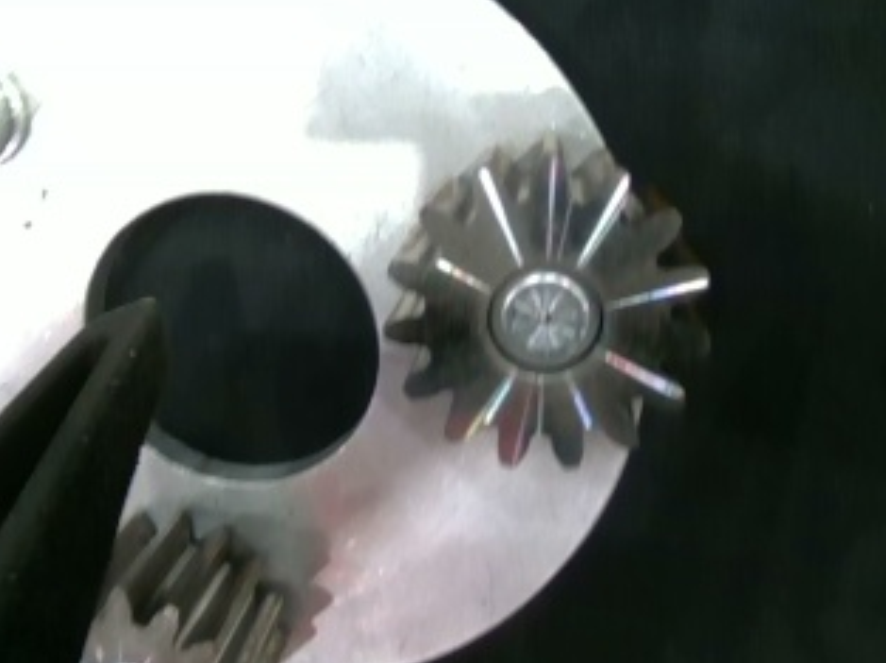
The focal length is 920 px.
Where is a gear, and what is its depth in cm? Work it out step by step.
Location: (536, 310)
Opposite edges: (438, 192), (635, 403)
Span in pixels = sqrt((635 - 438)^2 + (403 - 192)^2) = 289 px
True span: about 3.7 cm
Distance = focal length * true span / span in pixels = 920 * 3.7 / 289 = 11.8 cm
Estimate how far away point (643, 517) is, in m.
0.164
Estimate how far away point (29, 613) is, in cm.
8.1
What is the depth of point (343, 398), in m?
0.161
